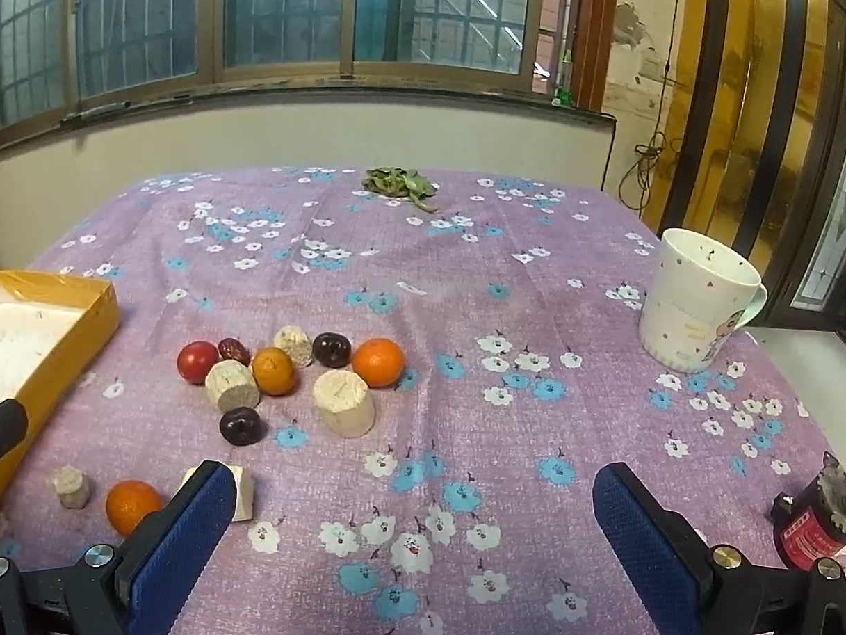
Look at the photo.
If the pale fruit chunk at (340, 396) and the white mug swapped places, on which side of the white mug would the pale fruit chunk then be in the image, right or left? right
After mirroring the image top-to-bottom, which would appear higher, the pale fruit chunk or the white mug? the pale fruit chunk
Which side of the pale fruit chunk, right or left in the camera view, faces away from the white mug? left
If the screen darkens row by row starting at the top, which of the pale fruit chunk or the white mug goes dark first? the white mug
